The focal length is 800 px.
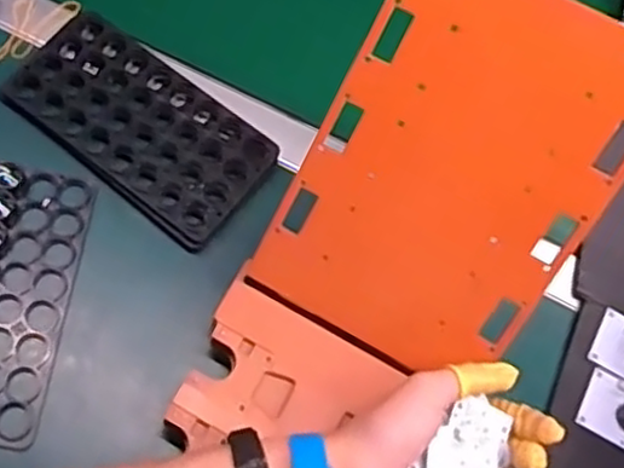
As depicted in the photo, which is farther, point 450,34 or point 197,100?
point 197,100

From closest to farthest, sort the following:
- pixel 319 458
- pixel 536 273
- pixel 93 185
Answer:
pixel 319 458
pixel 536 273
pixel 93 185

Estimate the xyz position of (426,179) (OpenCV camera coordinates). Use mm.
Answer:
(67, -32, 486)

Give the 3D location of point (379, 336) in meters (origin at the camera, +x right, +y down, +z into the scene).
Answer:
(0.041, 0.065, 0.520)

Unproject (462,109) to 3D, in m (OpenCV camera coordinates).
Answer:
(0.085, -0.071, 0.468)

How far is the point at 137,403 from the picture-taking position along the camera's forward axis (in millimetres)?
525

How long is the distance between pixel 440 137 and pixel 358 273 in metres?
0.10

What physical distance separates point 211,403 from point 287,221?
123mm

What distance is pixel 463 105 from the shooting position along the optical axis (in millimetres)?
467

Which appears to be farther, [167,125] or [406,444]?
[167,125]

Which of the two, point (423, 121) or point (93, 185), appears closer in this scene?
point (423, 121)

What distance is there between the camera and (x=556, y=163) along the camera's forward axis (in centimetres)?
46.8

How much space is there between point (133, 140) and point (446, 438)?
0.997 feet

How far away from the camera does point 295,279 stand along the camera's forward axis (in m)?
0.52

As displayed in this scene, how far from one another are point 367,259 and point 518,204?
94mm

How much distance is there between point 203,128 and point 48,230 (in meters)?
0.14

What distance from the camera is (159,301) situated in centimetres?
55.4

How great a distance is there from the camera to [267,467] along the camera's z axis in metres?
0.44

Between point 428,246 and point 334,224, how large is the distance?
58 millimetres

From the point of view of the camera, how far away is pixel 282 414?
505 mm

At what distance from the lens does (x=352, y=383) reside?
51.7cm

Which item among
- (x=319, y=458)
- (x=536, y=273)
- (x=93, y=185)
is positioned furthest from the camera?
(x=93, y=185)

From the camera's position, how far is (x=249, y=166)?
586 millimetres
